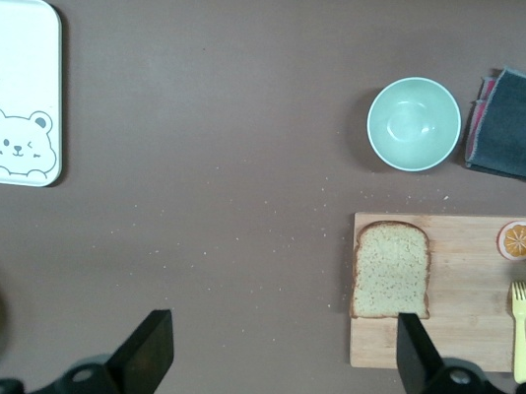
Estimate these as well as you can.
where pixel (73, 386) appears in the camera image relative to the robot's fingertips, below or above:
below
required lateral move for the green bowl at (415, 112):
right
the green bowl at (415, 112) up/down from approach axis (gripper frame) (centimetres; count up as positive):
11.3
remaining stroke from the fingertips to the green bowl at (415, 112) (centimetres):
37.2
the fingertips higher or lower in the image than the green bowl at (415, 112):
lower
